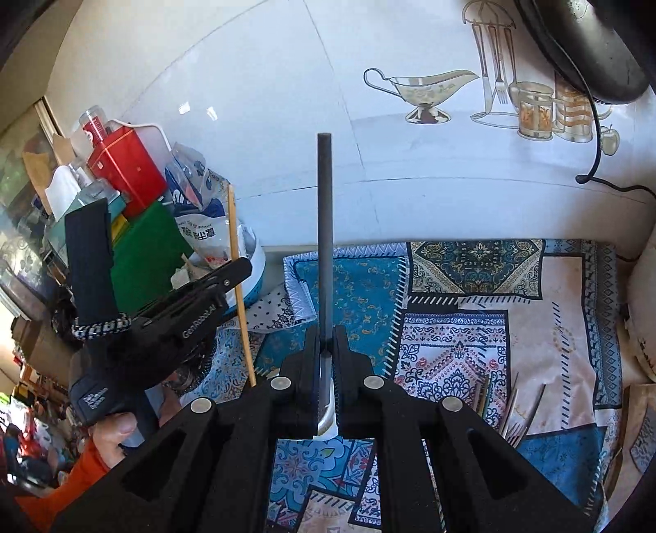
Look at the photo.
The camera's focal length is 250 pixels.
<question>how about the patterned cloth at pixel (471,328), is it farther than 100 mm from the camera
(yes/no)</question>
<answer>yes</answer>
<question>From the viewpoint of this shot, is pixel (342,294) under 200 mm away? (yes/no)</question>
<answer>no</answer>
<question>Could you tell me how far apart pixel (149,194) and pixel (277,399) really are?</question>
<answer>542 mm</answer>
